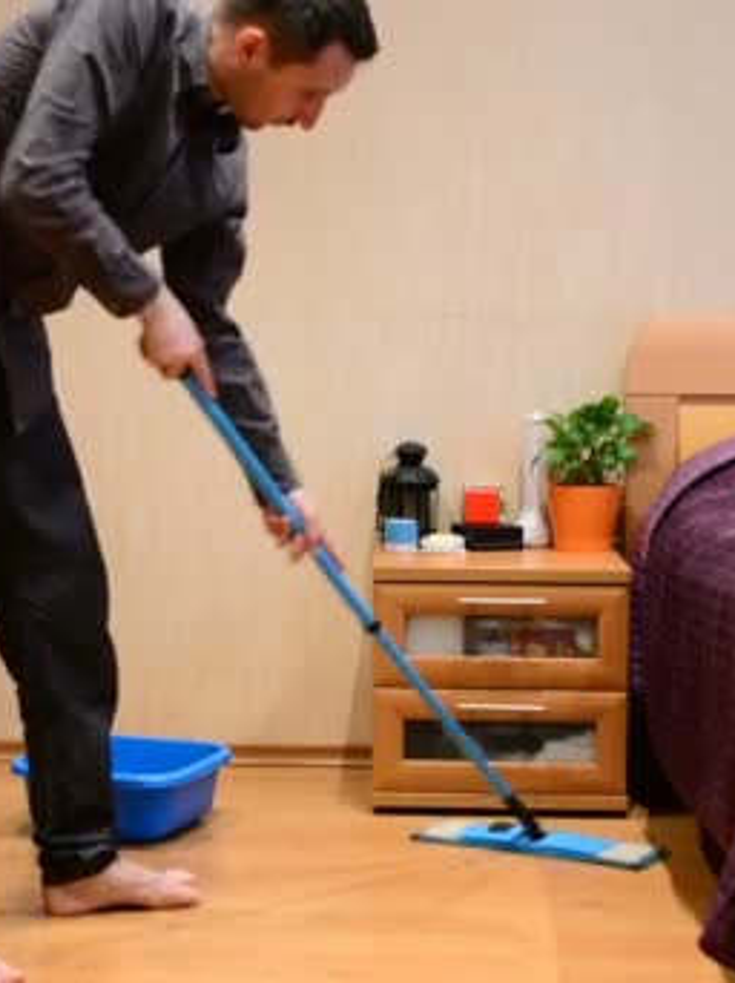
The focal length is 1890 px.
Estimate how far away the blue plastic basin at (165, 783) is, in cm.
308.2
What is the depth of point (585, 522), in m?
3.441
